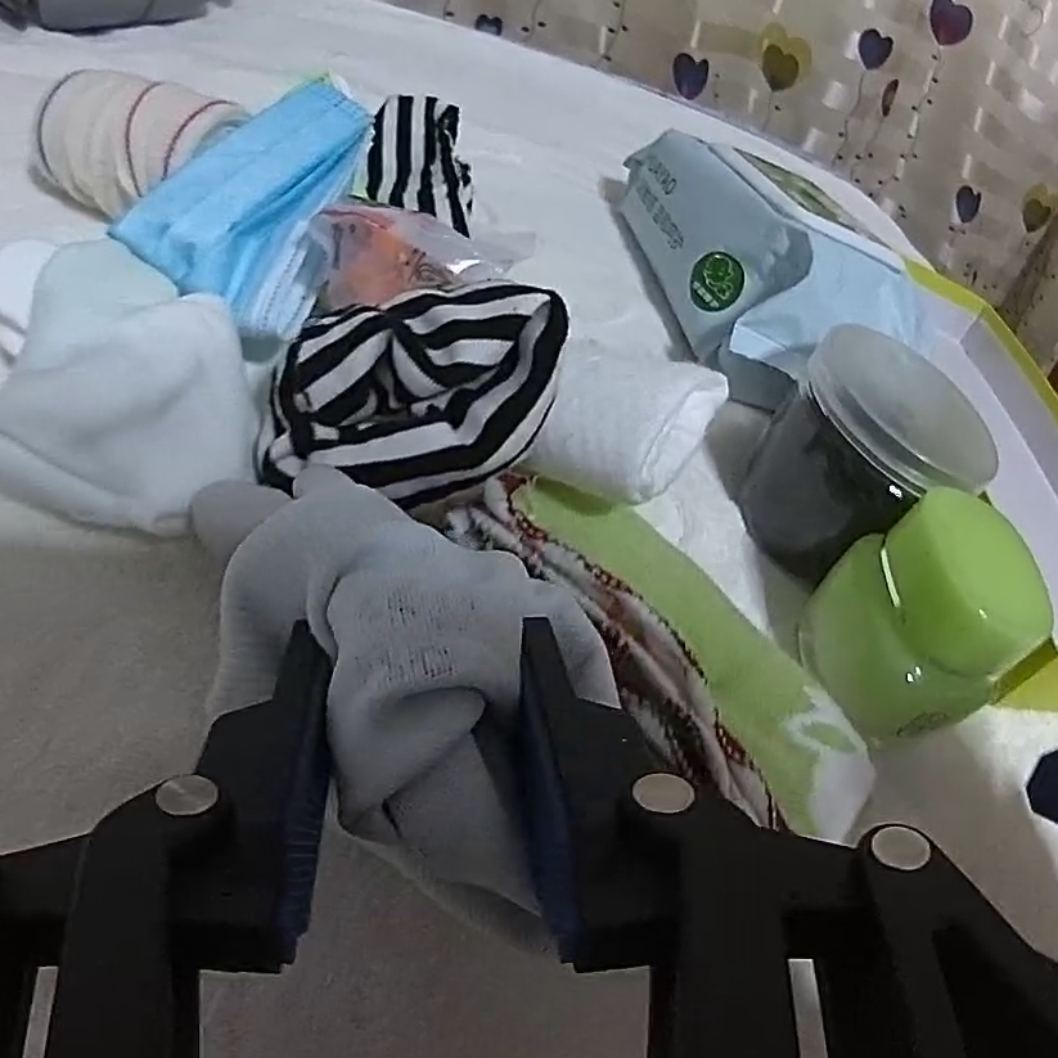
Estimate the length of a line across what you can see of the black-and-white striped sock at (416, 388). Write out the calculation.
Real span: about 5.6 cm
Edge pixels: (280, 367), (549, 409)
Span in the image = sqrt((549 - 280)^2 + (409 - 367)^2) = 272 px
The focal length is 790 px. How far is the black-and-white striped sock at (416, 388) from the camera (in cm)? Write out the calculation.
Distance from the camera = focal length * real span / span in the image = 790 * 5.6 / 272 = 16.3 cm
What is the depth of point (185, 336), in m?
0.160
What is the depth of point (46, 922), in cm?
6.2
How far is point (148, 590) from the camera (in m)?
0.159
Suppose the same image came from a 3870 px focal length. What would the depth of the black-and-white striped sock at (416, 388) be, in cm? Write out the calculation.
Distance from the camera = focal length * real span / span in the image = 3870 * 5.6 / 272 = 79.7 cm
